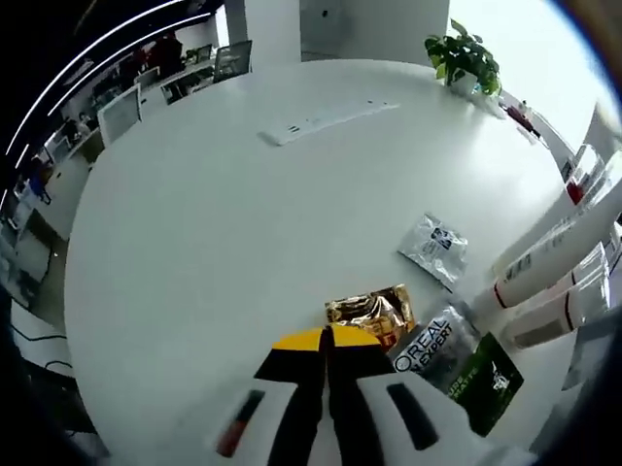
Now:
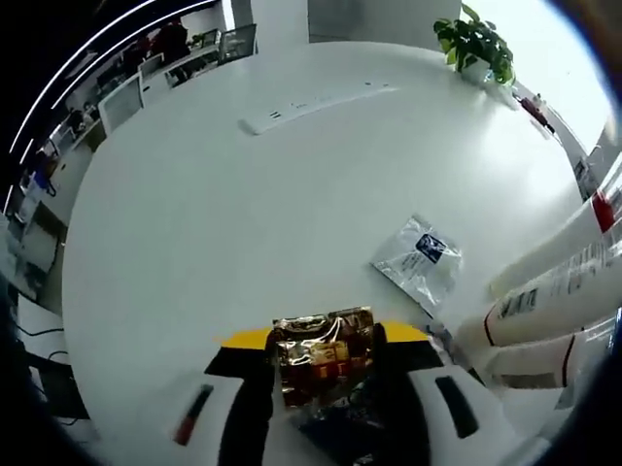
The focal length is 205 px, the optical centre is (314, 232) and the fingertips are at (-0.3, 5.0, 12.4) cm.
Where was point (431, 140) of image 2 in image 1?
[430, 151]
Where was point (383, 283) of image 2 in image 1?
[409, 266]
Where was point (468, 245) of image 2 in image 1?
[470, 237]
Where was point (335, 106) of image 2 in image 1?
[346, 122]
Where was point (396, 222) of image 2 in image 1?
[411, 219]
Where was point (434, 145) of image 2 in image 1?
[434, 155]
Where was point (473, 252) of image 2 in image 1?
[475, 243]
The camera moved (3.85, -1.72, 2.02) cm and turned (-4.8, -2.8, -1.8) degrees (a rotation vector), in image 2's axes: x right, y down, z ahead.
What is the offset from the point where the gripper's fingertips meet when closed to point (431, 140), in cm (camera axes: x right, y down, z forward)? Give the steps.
In image 1: (430, 151)
Lens distortion: too large to triangulate
Estimated depth ~ 21.2 cm
Right of the camera ~ 14.9 cm
Down from the camera ~ -11.8 cm
Offset = (right, down, depth) - fingertips = (14.9, -11.8, 21.2) - (-0.3, 5.0, 12.4) = (15.2, -16.8, 8.8) cm
If I closed now, would that point be between the fingertips? no
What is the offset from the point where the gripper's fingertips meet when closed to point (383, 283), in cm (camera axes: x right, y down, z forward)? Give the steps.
In image 1: (409, 266)
Lens distortion: too large to triangulate
Estimated depth ~ 13.3 cm
Right of the camera ~ 4.7 cm
Down from the camera ~ 3.5 cm
Offset = (right, down, depth) - fingertips = (4.7, 3.5, 13.3) - (-0.3, 5.0, 12.4) = (5.0, -1.5, 0.9) cm
If I closed now, would that point be between the fingertips? no
